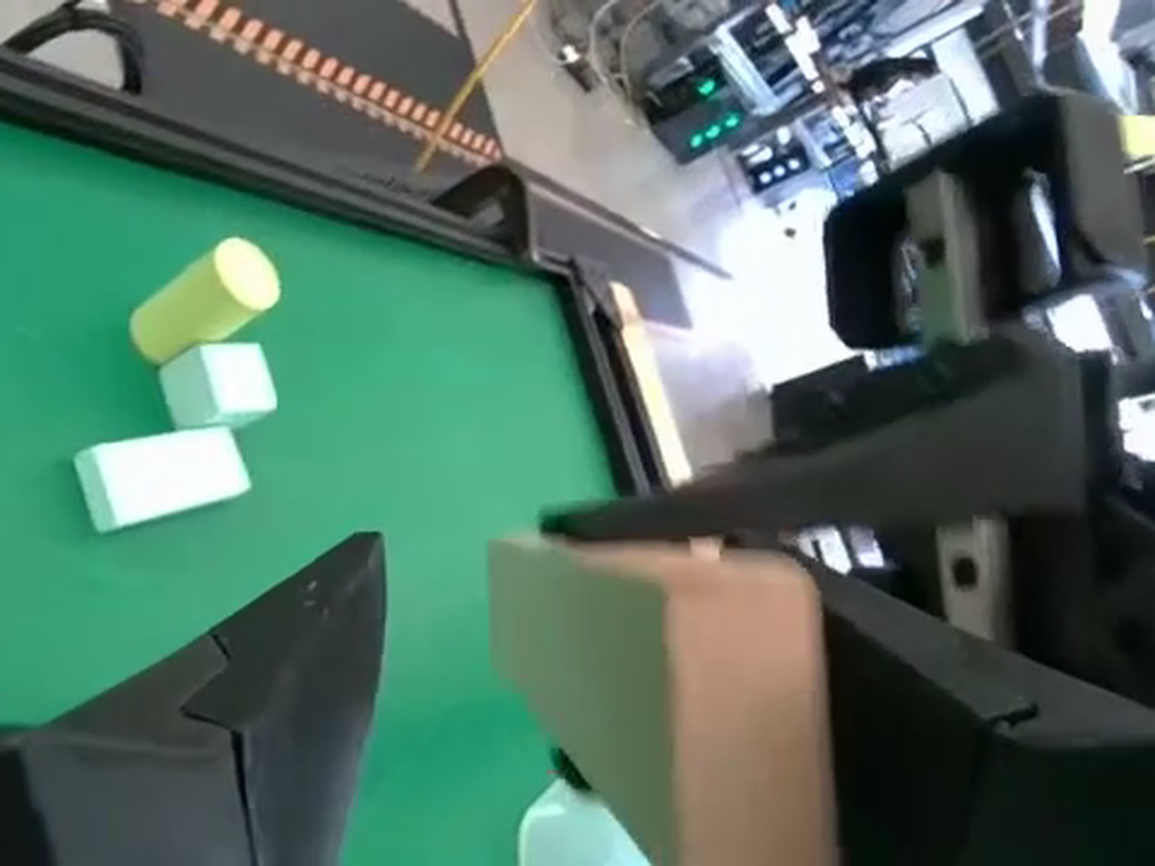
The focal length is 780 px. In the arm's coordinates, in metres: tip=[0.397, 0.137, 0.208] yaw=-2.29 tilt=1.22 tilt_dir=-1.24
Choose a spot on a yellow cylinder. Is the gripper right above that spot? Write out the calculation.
Yellow cylinder: pixel (203, 294)
Going straight down, the gripper lands at: (547, 576)
Offset right in the image ≈ 0.017 m, ignoring height (the point only appears left of the landing spot because of the viewpoint)
Offset up in the image ≈ 0.161 m
Image right, in the arm's axes = (cos(yaw), sin(yaw)) = (cos(-2.29), sin(-2.29)) = (-0.659, -0.752)
Image up, in the arm's axes = (-sin(yaw), cos(yaw)) = (0.752, -0.659)
Move = offset right * image right + offset up * image up = 0.017 * (-0.659, -0.752) + 0.161 * (0.752, -0.659) = (0.110, -0.119) m
Goal = tip + move = (0.397, 0.137) + (0.110, -0.119) = (0.507, 0.018) m
Distance to move = sqrt(0.110^2 + (-0.119)^2) = 0.162 m
Lined up (within 0.02 m)? 0.162 >= 0.02, so no
